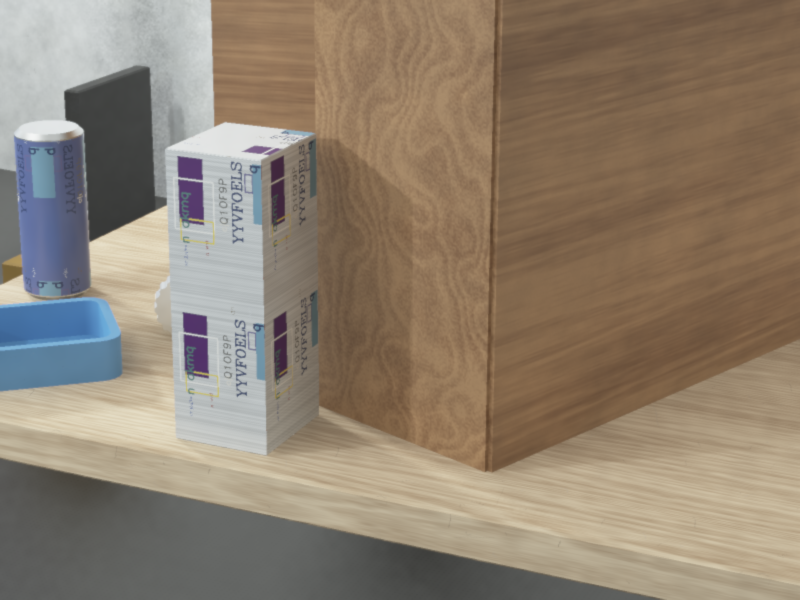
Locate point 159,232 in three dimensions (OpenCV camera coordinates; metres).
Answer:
(-0.211, -0.059, 1.639)

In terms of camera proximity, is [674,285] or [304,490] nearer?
[304,490]

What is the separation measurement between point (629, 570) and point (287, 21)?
625mm

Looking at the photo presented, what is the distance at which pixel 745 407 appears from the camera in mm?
1266

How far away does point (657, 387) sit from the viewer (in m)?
1.273

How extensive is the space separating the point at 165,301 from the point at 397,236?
0.886ft

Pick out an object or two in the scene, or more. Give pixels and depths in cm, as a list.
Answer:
- box (244,285): 115.3 cm

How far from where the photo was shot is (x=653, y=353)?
4.133 feet

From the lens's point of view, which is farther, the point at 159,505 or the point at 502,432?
the point at 159,505

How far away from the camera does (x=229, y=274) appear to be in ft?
3.791

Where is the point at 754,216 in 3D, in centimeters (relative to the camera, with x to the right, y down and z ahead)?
(24.8, -5.8, 130.9)

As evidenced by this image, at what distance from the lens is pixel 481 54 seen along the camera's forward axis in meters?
1.085

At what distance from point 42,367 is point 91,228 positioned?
3.100 m

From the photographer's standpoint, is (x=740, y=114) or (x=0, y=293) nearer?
(x=740, y=114)

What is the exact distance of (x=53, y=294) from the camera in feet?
4.791

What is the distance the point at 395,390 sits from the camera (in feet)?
3.957

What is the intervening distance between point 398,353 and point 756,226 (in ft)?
0.954

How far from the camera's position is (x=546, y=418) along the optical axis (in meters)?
1.191
